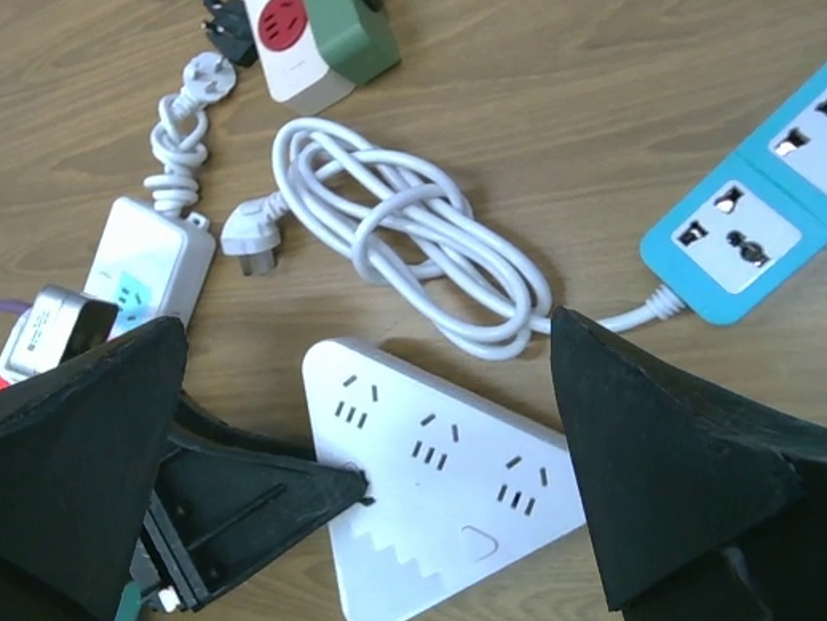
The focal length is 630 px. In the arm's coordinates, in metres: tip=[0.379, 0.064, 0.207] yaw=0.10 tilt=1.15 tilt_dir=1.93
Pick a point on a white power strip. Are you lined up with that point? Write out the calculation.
White power strip: pixel (471, 492)
Where the gripper would land, going straight down: (568, 349)
Gap right in the picture ≈ -0.036 m
Gap up in the picture ≈ -0.062 m
Picture right, in the arm's axes = (cos(yaw), sin(yaw)) = (cos(0.10), sin(0.10)) = (0.995, 0.100)
Picture up, in the arm's axes = (-sin(yaw), cos(yaw)) = (-0.100, 0.995)
Move = gap right × picture right + gap up × picture up = -0.036 × (0.995, 0.100) + (-0.062) × (-0.100, 0.995) = (-0.030, -0.065) m
Goal = tip + move = (0.379, 0.064) + (-0.030, -0.065) = (0.349, -0.001) m
Length of the move = √((-0.030)² + (-0.065)²) = 0.072 m
Lined up (within 0.02 m)? 0.072 ≥ 0.02, so no
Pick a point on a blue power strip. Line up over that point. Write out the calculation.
Blue power strip: pixel (816, 165)
Where the gripper would land, going straight down: (568, 349)
Gap right in the picture ≈ 0.107 m
Gap up in the picture ≈ 0.064 m
Picture right, in the arm's axes = (cos(yaw), sin(yaw)) = (cos(0.10), sin(0.10)) = (0.995, 0.100)
Picture up, in the arm's axes = (-sin(yaw), cos(yaw)) = (-0.100, 0.995)
Move = gap right × picture right + gap up × picture up = 0.107 × (0.995, 0.100) + 0.064 × (-0.100, 0.995) = (0.100, 0.074) m
Goal = tip + move = (0.379, 0.064) + (0.100, 0.074) = (0.479, 0.138) m
Length of the move = √(0.100² + 0.074²) = 0.124 m
Lined up already (within 0.02 m)? 0.124 ≥ 0.02, so no
